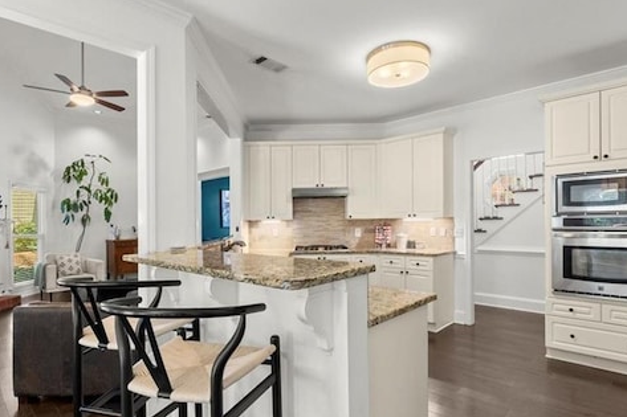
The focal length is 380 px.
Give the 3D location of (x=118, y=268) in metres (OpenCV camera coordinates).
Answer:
(-3.93, 1.21, 7.49)

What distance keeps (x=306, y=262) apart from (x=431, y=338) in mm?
3260

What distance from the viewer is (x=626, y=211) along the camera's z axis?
327cm

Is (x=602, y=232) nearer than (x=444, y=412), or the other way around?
(x=444, y=412)

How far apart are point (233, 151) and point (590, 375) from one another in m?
4.87

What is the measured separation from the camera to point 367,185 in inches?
221

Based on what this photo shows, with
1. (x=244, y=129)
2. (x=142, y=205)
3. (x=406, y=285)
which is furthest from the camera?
(x=244, y=129)

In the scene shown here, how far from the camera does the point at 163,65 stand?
2687mm

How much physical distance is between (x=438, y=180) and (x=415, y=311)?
3.45 m

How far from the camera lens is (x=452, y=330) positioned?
15.2 feet

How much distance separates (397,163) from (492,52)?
2.02m

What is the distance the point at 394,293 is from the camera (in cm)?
201

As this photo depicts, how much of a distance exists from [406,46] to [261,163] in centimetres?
296

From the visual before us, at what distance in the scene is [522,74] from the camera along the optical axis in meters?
4.16

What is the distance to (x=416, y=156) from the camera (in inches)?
205

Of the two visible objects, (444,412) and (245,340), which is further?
(444,412)

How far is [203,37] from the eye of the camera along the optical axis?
3191 mm

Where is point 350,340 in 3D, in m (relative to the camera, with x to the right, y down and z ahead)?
(0.14, 0.50, 1.42)

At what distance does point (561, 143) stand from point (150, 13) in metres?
3.63

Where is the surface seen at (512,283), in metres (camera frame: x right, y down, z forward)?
(3.06, 1.18, 5.89)

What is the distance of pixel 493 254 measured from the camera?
617 centimetres

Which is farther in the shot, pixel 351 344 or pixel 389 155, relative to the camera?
pixel 389 155

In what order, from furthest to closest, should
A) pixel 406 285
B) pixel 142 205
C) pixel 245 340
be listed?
pixel 406 285
pixel 142 205
pixel 245 340
